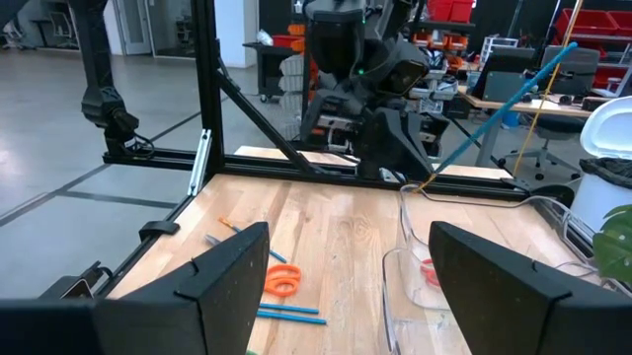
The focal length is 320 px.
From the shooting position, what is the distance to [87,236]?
71.18 inches

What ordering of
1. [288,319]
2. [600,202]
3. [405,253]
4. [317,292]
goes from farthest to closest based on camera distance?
[600,202], [405,253], [317,292], [288,319]

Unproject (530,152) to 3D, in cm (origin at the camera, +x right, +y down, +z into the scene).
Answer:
(214.4, -26.7, 319.1)

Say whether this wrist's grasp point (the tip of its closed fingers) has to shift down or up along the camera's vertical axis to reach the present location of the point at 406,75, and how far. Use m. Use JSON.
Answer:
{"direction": "up", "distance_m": 0.125}

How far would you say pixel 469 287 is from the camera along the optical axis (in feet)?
0.272

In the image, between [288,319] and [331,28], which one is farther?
[288,319]

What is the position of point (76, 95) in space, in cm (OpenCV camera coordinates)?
(-339.1, -117.9, 445.7)

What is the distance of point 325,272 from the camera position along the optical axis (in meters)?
0.479

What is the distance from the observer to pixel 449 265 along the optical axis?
0.093 metres

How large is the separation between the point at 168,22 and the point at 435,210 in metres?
6.540

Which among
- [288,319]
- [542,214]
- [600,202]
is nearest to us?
[288,319]

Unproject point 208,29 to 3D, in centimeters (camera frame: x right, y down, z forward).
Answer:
(-20.9, -28.9, 61.2)

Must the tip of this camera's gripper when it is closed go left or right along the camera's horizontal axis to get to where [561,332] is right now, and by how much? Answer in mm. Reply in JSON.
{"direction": "right", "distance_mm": 32}

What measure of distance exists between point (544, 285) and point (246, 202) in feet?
2.017

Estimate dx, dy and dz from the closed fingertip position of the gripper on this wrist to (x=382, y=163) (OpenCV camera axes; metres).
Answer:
(0.055, -0.034, 0.214)

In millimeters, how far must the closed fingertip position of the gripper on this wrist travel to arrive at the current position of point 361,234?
475

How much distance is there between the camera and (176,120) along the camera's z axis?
3445 mm

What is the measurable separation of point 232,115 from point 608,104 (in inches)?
126.92

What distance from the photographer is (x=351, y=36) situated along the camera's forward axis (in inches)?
13.40

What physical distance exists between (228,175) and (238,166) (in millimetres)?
32

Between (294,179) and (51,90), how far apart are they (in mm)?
5510

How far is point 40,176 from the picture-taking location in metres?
2.398

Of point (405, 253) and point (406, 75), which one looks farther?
point (405, 253)

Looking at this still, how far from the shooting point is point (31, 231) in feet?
5.965

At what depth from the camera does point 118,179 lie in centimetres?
241.9

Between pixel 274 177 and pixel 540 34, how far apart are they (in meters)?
4.995

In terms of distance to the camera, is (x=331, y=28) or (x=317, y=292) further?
(x=317, y=292)
